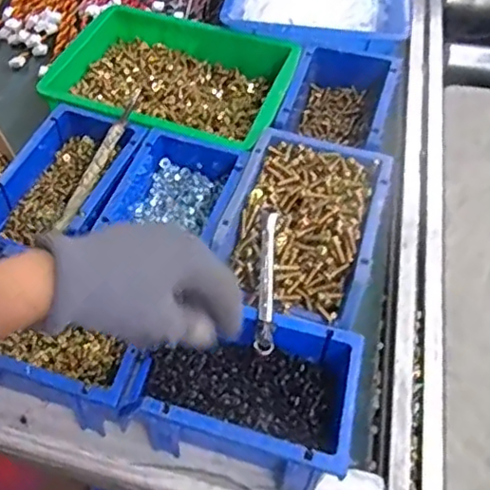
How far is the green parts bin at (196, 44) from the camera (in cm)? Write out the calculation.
Edge pixels: (60, 54), (282, 102)
True span ≈ 25.4 cm
Span in pixels = √((282 - 60)² + (102 - 54)²) = 227 px
Focal length ≈ 610 px
Depth = focal length · true span / span in pixels = 610 · 25.4 / 227 = 68.3 cm
